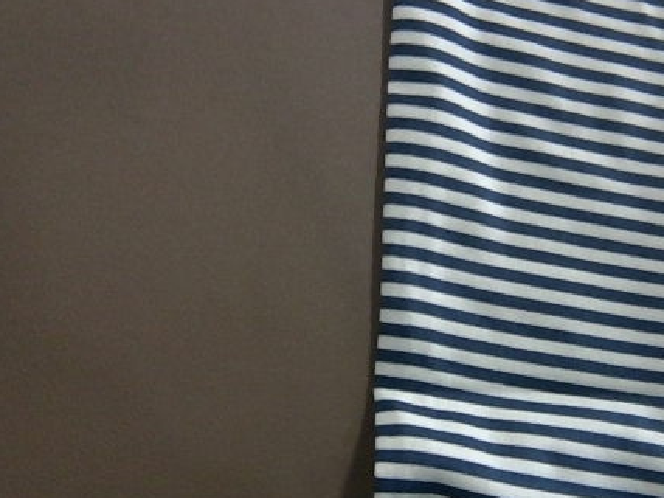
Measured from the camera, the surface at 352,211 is 7.0 in away.
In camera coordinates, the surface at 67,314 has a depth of 6.7 in.
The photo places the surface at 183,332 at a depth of 6.7 in.
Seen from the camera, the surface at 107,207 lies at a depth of 6.9 in.
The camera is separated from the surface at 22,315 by 6.7 in.
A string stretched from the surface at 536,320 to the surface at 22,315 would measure 4.8 in.
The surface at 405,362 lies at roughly 6.9 in from the camera.
